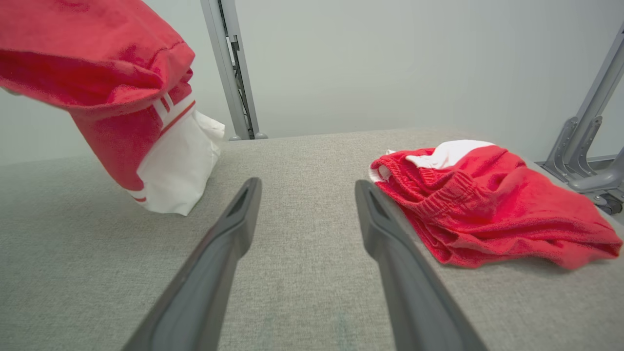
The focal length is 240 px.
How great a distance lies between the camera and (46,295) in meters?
0.177

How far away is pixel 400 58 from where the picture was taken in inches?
23.76

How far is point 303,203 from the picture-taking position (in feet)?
0.808

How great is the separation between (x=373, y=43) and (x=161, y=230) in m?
0.596

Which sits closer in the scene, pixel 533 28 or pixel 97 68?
pixel 97 68

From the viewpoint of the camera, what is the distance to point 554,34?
1.871 feet

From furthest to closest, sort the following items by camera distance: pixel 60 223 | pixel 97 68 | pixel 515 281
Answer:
1. pixel 60 223
2. pixel 515 281
3. pixel 97 68

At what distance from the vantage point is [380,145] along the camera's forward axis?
35.4cm

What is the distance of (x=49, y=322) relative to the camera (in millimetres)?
160

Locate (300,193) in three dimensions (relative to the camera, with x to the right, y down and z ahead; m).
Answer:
(-0.011, 0.022, 0.261)

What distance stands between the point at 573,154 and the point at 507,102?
0.302 metres

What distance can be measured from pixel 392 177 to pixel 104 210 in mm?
316

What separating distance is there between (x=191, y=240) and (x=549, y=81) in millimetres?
936

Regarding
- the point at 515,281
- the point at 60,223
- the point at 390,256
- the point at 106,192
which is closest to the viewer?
the point at 390,256

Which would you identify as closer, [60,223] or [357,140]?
[60,223]

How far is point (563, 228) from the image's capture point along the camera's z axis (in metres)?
0.166

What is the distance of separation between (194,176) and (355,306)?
192 mm

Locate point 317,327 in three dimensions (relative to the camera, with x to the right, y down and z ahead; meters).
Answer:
(0.005, 0.099, 0.152)

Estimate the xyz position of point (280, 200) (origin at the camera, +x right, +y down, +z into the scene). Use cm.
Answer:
(-3.1, 2.9, 25.3)

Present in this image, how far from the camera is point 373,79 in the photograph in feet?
2.074

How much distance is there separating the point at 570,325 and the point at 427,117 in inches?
24.93

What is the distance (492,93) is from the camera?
65.3 cm

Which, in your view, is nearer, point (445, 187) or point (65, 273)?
point (445, 187)
